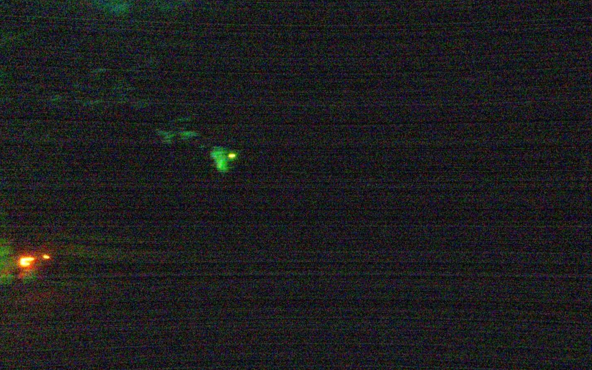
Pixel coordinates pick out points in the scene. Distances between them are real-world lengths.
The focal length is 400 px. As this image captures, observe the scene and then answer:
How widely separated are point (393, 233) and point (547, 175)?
12.6 ft

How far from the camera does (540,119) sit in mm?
7930

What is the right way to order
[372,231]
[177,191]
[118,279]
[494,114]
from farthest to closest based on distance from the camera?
[177,191], [372,231], [118,279], [494,114]

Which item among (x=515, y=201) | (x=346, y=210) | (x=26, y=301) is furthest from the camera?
(x=346, y=210)

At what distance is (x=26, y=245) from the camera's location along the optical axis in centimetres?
817

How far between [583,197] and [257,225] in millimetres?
8908

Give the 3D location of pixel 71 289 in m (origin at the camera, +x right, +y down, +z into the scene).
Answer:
(-4.58, 2.07, 8.43)

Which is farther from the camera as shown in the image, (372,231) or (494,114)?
(372,231)

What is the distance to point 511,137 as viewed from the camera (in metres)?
9.04

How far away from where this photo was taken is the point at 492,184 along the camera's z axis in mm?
8400

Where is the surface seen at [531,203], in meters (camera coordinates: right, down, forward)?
(4.75, 0.37, 7.91)

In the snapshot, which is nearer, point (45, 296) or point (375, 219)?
point (45, 296)

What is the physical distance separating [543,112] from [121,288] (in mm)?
9257

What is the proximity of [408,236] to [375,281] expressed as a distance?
404cm

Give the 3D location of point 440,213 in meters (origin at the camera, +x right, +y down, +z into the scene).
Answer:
(3.53, 0.68, 9.67)

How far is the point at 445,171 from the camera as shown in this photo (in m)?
9.67

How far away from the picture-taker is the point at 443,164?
28.8 ft

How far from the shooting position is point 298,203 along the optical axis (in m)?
12.7

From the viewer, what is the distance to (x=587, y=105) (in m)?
7.82

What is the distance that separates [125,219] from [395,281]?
1471cm

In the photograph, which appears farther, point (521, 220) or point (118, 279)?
point (118, 279)

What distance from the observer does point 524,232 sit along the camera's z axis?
846 centimetres

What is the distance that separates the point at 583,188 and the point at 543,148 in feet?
3.48
